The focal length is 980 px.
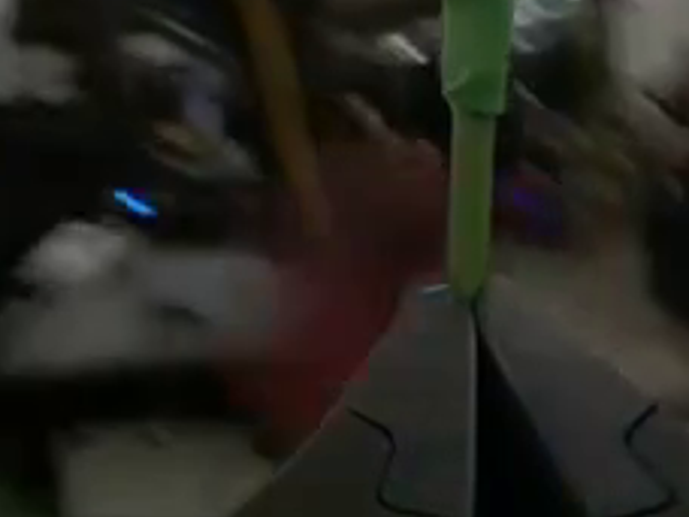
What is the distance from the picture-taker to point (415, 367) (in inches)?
3.25

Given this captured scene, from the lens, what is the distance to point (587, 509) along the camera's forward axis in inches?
2.54

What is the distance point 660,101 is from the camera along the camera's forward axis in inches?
176.53

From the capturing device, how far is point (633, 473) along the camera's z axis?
0.07 meters

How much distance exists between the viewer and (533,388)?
0.262ft

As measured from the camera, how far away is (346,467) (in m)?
0.07
